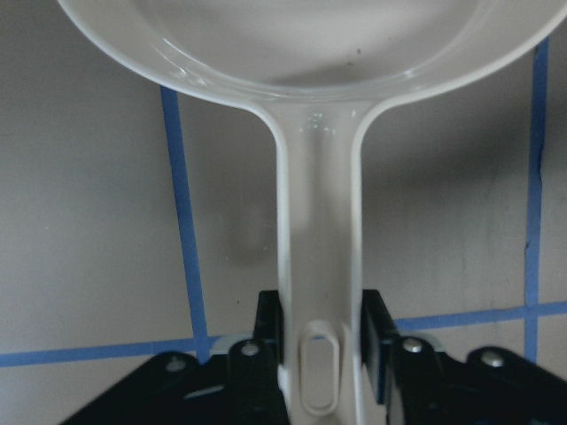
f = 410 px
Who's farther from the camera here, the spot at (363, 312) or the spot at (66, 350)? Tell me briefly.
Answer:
The spot at (66, 350) is the more distant one.
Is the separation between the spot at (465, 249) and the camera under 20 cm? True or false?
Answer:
False
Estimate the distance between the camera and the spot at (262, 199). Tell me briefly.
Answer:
I'd say 27.3 cm.
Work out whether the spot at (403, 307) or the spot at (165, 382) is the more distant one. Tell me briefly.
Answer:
the spot at (403, 307)
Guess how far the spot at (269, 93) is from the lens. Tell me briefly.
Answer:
That's 19.8 cm.
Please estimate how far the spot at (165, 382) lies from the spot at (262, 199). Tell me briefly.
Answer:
~18.3 cm
